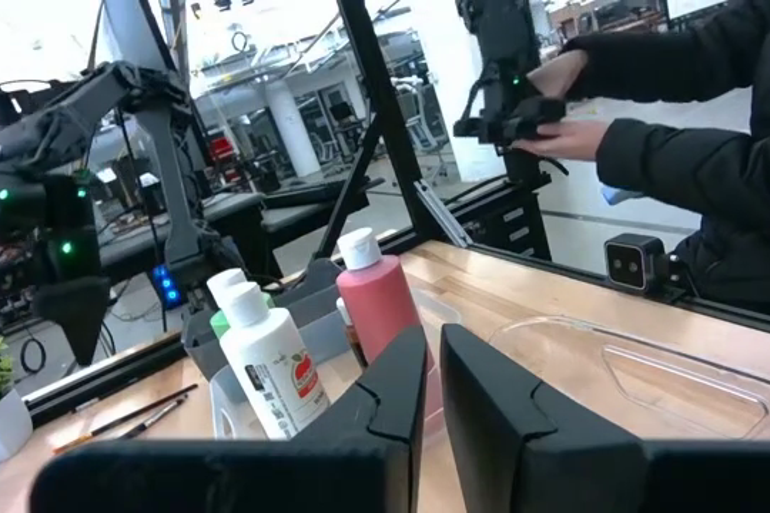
Treating the picture as a map oriented with north at the top, which is further south: the red bottle at (372, 284) or the white bottle at (274, 368)?

The white bottle

Suppose a haze effect is added that grows stronger toward the top of the picture; which of the white bottle at (274, 368) or the white cap at (360, 248) looks hazier?

The white cap

Which direction in the camera image, right or left, would you advise sending the gripper so it ends up farther from the white bottle at (274, 368)?

Right

